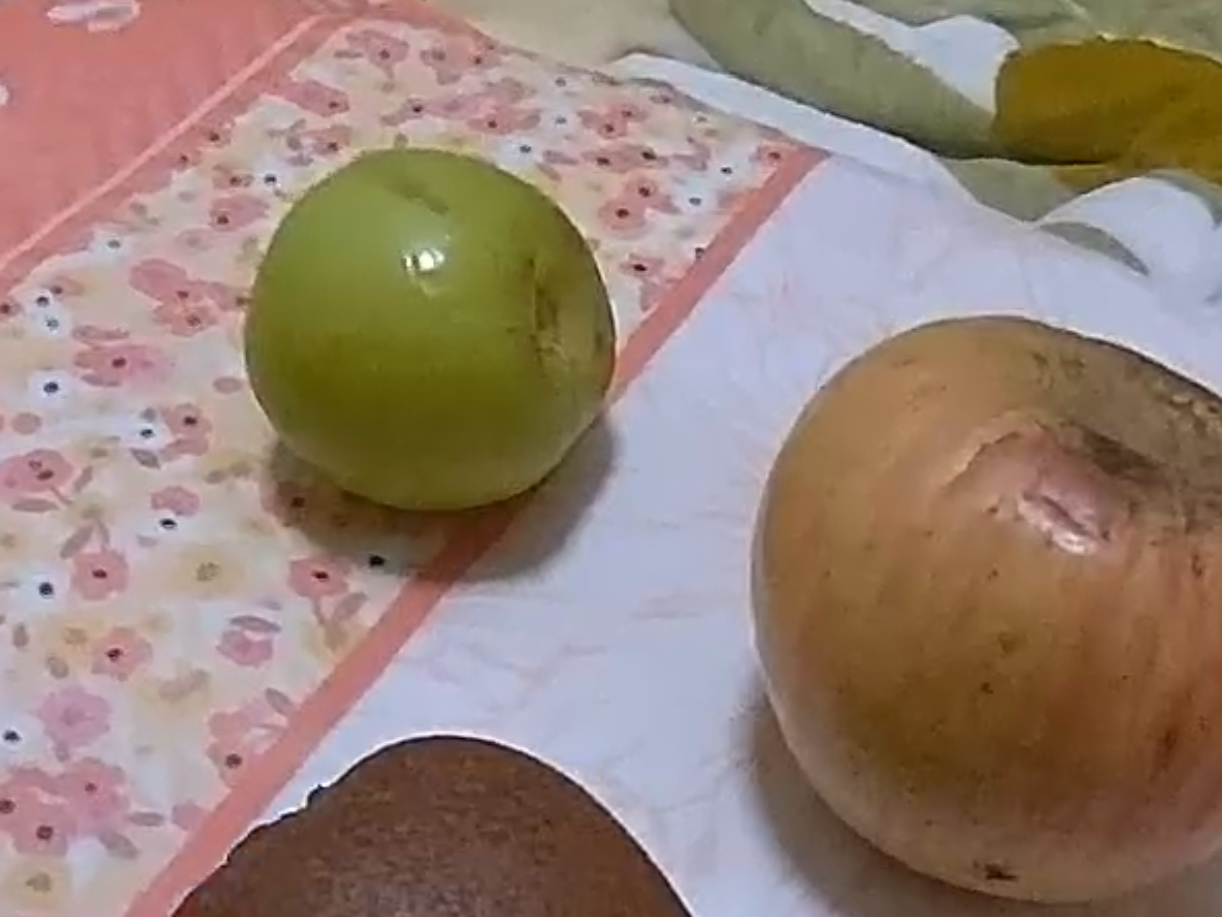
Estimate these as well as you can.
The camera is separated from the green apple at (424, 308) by 20 cm.
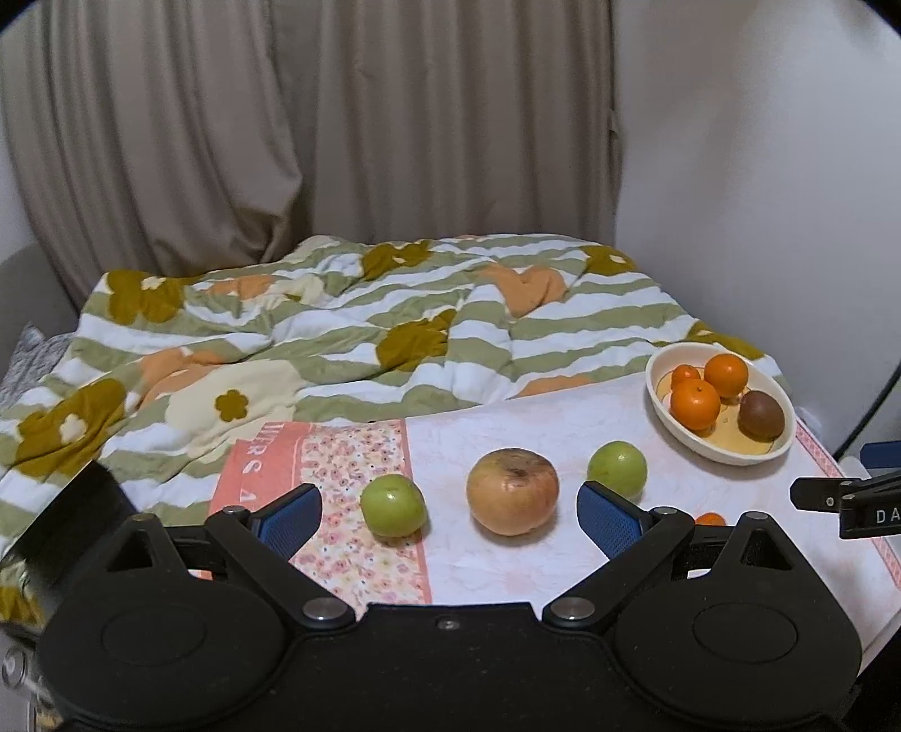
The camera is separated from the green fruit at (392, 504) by 31 cm.
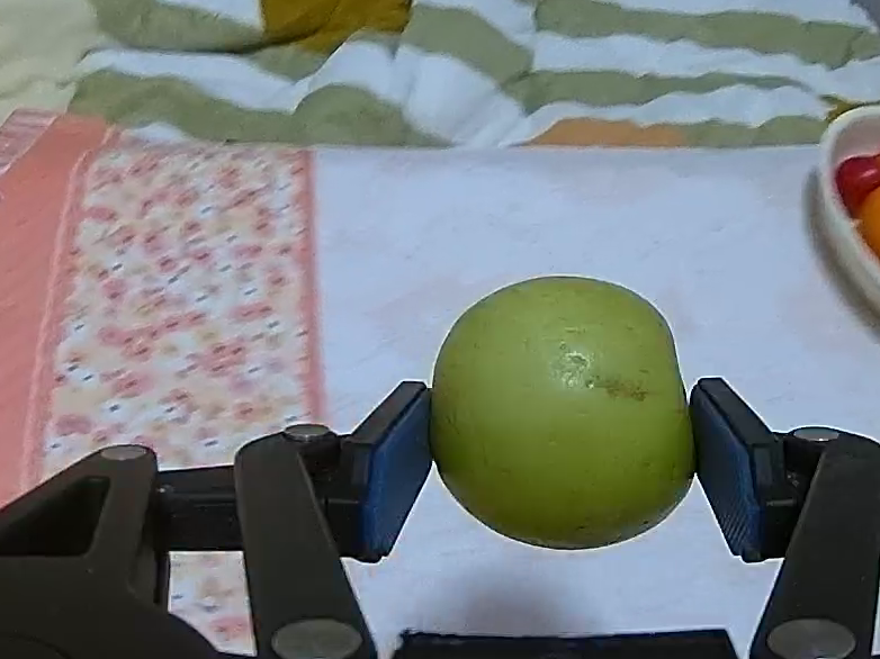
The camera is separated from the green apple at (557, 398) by 13 cm.
